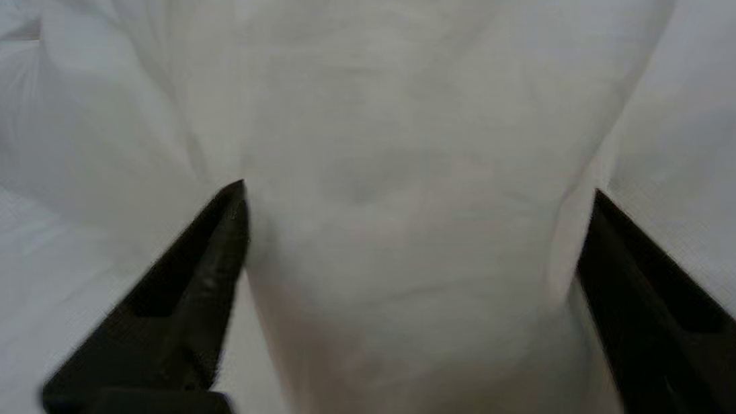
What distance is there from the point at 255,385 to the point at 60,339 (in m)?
0.183

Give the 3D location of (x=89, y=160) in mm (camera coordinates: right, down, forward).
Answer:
(-165, -27, 259)

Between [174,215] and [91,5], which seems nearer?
[91,5]

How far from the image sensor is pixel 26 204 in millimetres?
494

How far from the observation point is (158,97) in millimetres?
210

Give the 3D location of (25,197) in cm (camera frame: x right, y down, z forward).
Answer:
(-39.4, -1.0, 50.1)

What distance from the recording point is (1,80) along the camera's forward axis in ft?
1.661

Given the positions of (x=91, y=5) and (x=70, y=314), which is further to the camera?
(x=70, y=314)

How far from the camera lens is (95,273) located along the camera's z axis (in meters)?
0.365

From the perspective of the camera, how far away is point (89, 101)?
0.759 ft

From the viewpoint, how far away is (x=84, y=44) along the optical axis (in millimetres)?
217

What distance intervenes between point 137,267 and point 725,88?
37.4 centimetres

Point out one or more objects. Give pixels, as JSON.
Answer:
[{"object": "duvet", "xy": [406, 164]}]

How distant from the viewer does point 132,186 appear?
261 mm

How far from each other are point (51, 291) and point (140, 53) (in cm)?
27.0

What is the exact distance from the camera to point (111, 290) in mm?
342

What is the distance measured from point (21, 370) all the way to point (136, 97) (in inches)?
9.39
